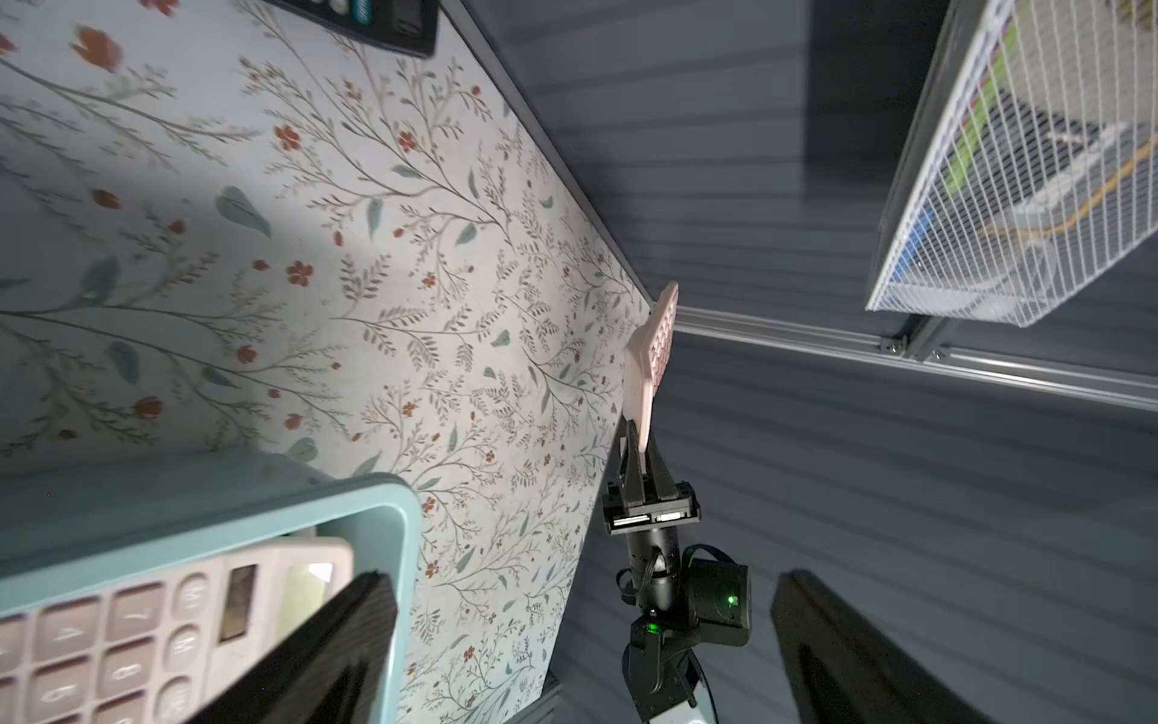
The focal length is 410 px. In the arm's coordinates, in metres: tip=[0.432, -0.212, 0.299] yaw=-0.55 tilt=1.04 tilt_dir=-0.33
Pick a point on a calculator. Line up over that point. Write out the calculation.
Calculator: at (122, 654)
Where the gripper would land: (162, 382)
Error right in the image: about -0.053 m
Error up in the image: about -0.072 m
Image right, in the arm's axes = (cos(yaw), sin(yaw)) = (cos(-0.55), sin(-0.55)) = (0.853, -0.523)
Image up, in the arm's axes = (-sin(yaw), cos(yaw)) = (0.523, 0.853)
Move = error right * image right + error up * image up = -0.053 * (0.853, -0.523) + (-0.072) * (0.523, 0.853) = (-0.083, -0.034) m
Goal = tip + move = (0.432, -0.212) + (-0.083, -0.034) = (0.349, -0.246) m
Length of the move = sqrt((-0.083)^2 + (-0.034)^2) = 0.090 m
Lined up before moving (within 0.02 m)? 0.090 >= 0.02, so no
